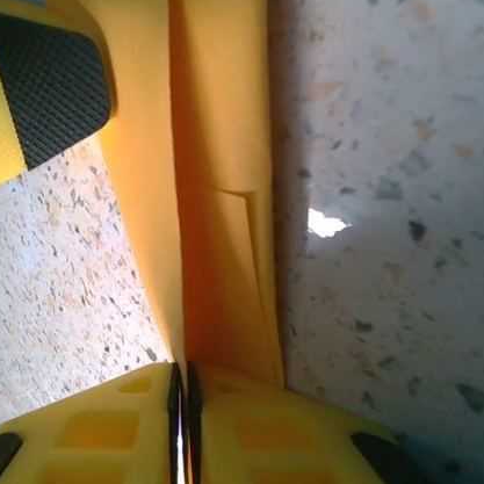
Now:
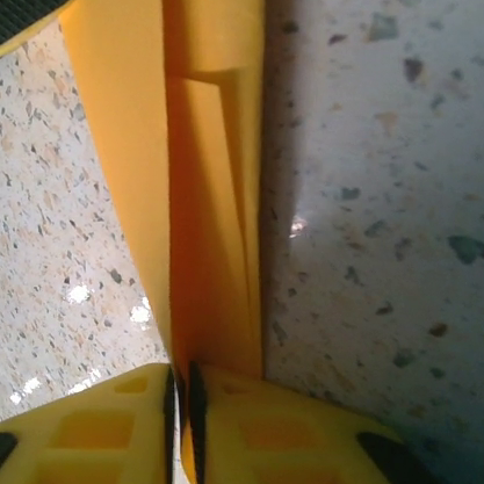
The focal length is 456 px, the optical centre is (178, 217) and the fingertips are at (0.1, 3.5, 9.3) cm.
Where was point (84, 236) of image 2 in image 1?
[122, 313]
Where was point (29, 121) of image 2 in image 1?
[73, 205]
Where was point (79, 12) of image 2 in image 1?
[113, 127]
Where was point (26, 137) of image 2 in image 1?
[70, 218]
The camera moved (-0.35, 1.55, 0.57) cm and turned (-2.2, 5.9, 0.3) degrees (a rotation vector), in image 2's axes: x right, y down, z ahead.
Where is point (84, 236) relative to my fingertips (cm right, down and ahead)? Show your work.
Match in image 1: (122, 313)
Lens distortion: small
Corrected for the turn = (122, 313) rotated by (2.2, -5.9, -0.3) degrees = (75, 297)
Shift in y = 297 - 236 = 61 px
Pixels from centre = 297 - 217 = 80 px
Depth = (focal length * move down - pixels from centre * move ahead) / shift = (456 * 1.55 - 80 * 0.57) / 61 = (706.8 - 45.6) / 61 = 661.2 / 61 = 10.8 cm
Right of the camera = (x - centre x) * depth / focal length = (84 - 178) * 10.8 / 456 = -2.2 cm
Down from the camera = (y - centre y) * depth / focal length = (236 - 217) * 10.8 / 456 = 0.5 cm
Offset = (right, down, depth) - fingertips = (-2.2, 0.5, 10.8) - (0.1, 3.5, 9.3) = (-2.3, -3.0, 1.5) cm
Between the fingers? no
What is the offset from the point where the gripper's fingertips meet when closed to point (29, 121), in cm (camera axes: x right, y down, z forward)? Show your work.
Match in image 1: (73, 205)
Lens distortion: small
Corrected for the turn = (73, 205) rotated by (2.2, -5.9, -0.3) degrees = (22, 188)
Shift in y = 188 - 121 = 67 px
Pixels from centre = 188 - 217 = -29 px
Depth = (focal length * move down - pixels from centre * move ahead) / shift = (456 * 1.55 - (-29) * 0.57) / 67 = (706.8 - (-16.53)) / 67 = 723.33 / 67 = 10.8 cm
Right of the camera = (x - centre x) * depth / focal length = (29 - 178) * 10.8 / 456 = -3.5 cm
Down from the camera = (y - centre y) * depth / focal length = (121 - 217) * 10.8 / 456 = -2.3 cm
Offset = (right, down, depth) - fingertips = (-3.5, -2.3, 10.8) - (0.1, 3.5, 9.3) = (-3.6, -5.8, 1.5) cm
Between the fingers? no
